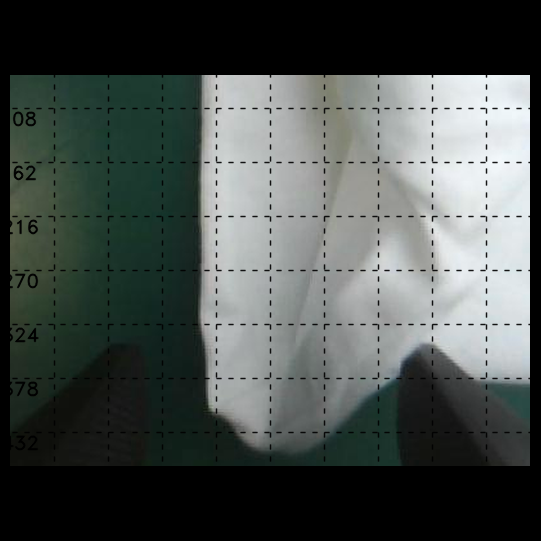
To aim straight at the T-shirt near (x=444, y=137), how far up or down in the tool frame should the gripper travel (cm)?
up 5.0 centimetres

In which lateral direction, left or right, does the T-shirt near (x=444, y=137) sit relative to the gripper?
right

